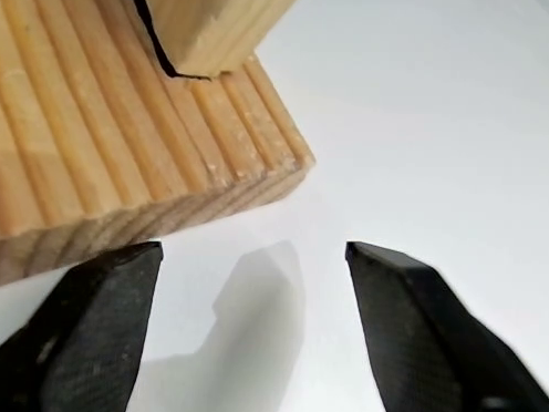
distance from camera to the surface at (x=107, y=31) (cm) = 10.0
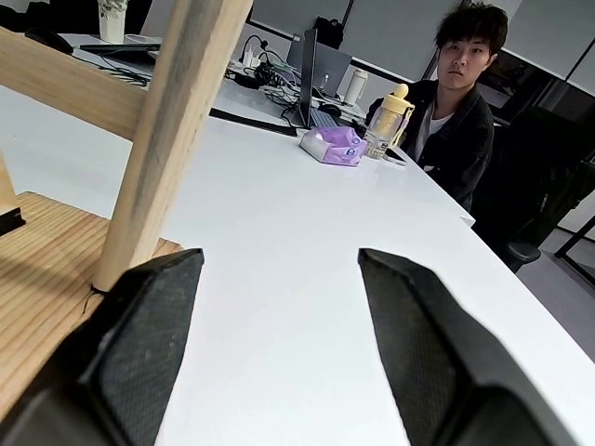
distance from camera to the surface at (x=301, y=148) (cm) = 63.6
